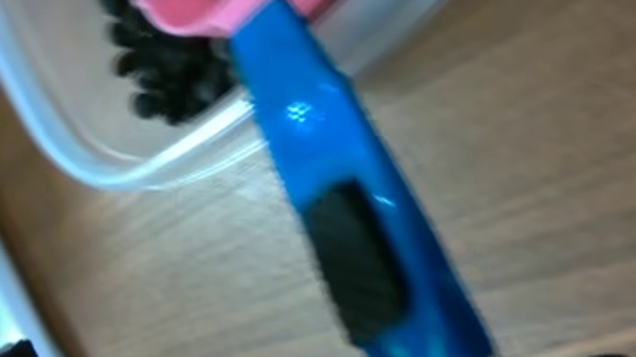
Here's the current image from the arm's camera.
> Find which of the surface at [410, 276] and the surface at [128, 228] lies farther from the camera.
the surface at [128, 228]
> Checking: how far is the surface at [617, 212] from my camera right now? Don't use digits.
sixteen centimetres
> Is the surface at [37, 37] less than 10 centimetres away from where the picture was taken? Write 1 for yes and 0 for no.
0
